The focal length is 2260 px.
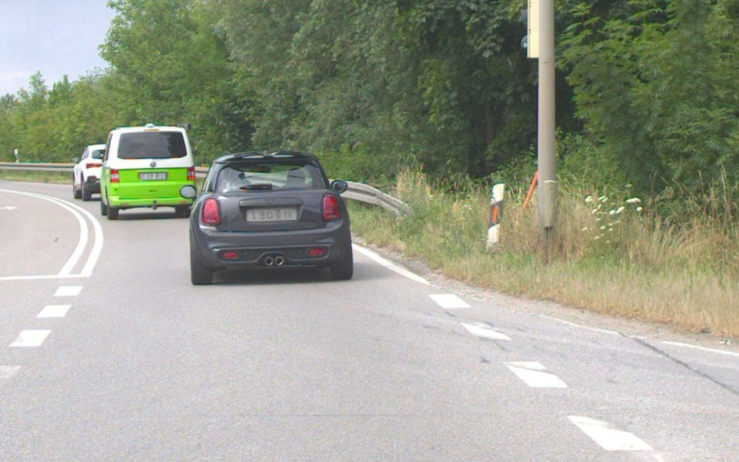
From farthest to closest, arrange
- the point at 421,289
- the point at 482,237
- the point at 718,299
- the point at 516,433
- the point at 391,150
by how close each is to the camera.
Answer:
the point at 391,150 → the point at 482,237 → the point at 421,289 → the point at 718,299 → the point at 516,433

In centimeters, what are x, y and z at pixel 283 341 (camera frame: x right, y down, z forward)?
(-66, 85, 1743)

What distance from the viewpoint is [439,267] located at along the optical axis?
25.7 meters

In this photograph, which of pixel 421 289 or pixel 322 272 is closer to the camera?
pixel 421 289

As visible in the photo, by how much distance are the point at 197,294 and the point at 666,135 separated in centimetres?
544

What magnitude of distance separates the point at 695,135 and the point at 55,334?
8.60 m

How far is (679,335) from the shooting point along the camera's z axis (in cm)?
1776

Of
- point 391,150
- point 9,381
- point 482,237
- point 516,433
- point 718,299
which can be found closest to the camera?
point 516,433

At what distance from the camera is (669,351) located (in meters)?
16.6

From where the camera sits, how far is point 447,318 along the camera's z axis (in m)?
19.1

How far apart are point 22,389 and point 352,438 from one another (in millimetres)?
3131

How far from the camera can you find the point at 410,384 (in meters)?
14.5

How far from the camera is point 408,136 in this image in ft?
164

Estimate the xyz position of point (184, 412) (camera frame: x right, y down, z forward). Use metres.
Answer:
(-1.06, 1.04, 12.98)

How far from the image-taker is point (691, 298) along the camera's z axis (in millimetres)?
19052

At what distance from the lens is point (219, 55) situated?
75.9 meters

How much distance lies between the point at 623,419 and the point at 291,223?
10.7m

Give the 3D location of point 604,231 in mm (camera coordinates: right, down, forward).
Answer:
(2405, 9, 23246)

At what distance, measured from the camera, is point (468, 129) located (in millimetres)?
45438

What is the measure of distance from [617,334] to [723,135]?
6588mm

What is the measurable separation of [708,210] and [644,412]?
11.0 m

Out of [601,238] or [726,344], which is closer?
[726,344]
